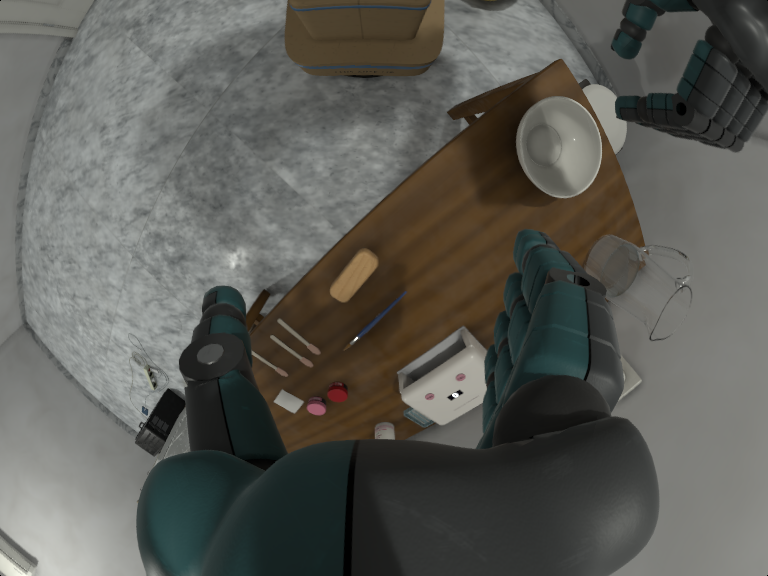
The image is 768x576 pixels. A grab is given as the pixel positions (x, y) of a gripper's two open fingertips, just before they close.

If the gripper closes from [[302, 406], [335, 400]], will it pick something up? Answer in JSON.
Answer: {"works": true}

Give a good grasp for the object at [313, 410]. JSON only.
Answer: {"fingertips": [[304, 399], [330, 405]]}

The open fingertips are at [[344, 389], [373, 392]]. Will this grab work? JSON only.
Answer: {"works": false, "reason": "finger_hits_object"}

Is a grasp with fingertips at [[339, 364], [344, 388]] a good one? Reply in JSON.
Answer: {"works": false, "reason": "finger_hits_object"}

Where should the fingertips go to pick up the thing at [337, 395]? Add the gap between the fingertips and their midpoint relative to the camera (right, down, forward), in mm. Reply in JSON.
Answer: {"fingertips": [[323, 386], [352, 390]], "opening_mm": 63, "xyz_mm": [-100, 219, 596]}

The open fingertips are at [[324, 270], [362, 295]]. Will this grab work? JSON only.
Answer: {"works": true}

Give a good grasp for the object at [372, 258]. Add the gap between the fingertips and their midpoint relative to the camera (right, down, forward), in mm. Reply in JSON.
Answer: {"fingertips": [[339, 261], [368, 281]], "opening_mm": 59, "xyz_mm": [-48, -27, 463]}

